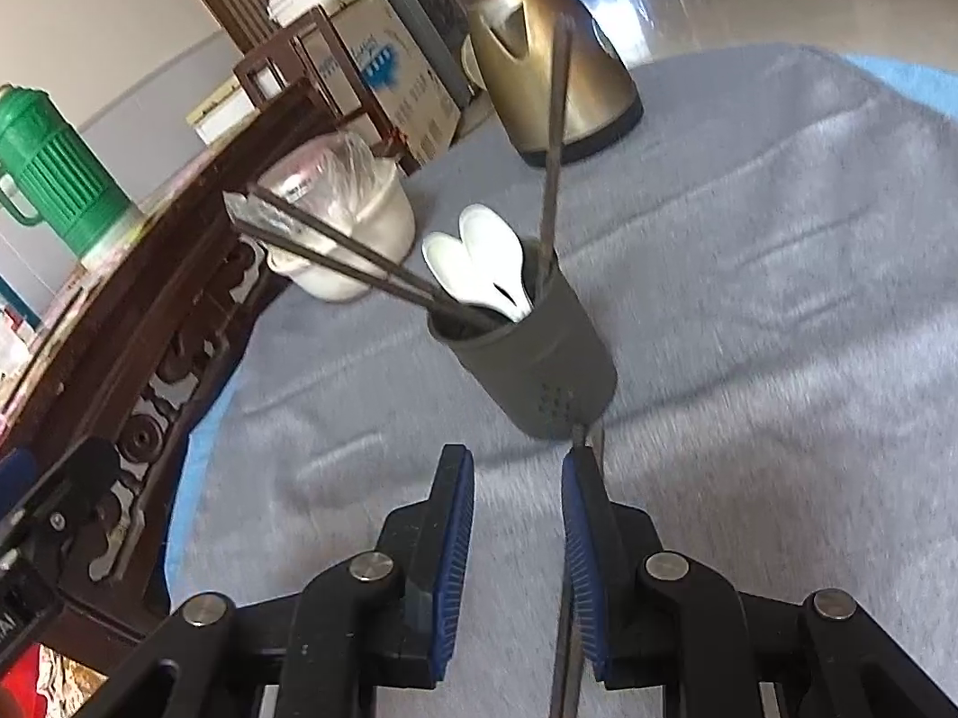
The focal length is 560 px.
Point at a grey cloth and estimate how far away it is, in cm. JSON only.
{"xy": [890, 381], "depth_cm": 24.4}
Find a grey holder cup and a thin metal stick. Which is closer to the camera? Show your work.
Grey holder cup: pixel (545, 369), depth ~ 29.5 cm
Thin metal stick: pixel (559, 48), depth ~ 24.1 cm
Depths: 24.1 < 29.5
Answer: thin metal stick
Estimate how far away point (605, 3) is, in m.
3.225
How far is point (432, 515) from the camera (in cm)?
9.6
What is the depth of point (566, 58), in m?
0.243
